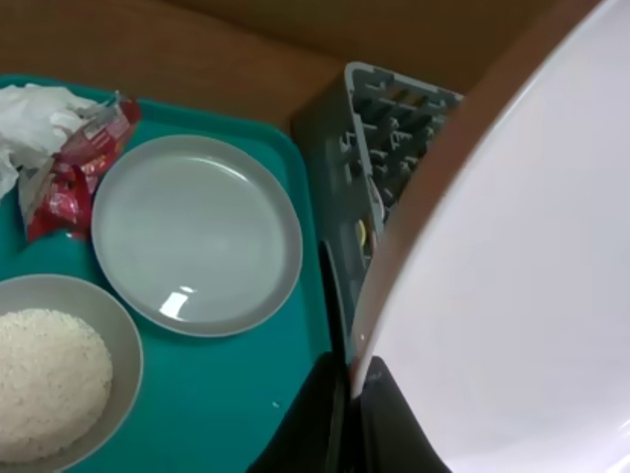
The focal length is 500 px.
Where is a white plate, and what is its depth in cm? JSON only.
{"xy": [194, 219], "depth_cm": 44.6}
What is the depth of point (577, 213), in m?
0.11
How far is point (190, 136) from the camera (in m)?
0.46
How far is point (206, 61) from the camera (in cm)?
54.0
